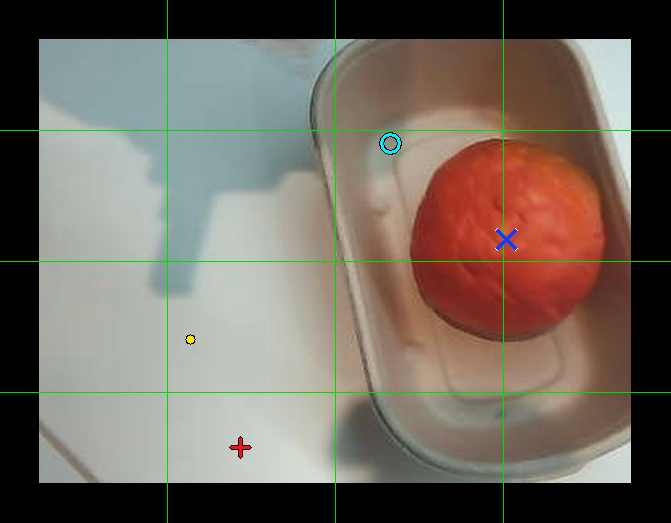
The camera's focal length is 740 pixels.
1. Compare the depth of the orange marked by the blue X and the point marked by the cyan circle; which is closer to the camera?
The orange marked by the blue X is in front.
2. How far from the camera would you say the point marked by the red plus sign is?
31.1 cm or so.
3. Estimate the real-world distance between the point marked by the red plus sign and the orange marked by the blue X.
Close to 14.4 cm.
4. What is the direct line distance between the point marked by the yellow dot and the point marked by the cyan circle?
My estimate is 12.7 cm.
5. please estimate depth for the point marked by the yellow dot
It's 32.9 cm away.
